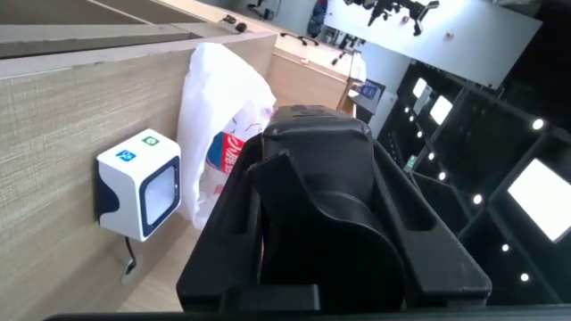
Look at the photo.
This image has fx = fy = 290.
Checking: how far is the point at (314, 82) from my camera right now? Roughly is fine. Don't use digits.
ninety-three centimetres
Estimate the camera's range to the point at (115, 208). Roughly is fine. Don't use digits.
thirty-six centimetres
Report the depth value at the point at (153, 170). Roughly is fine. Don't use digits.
thirty-six centimetres
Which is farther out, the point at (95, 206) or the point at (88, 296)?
the point at (88, 296)
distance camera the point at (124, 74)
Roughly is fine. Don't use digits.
thirty-three centimetres
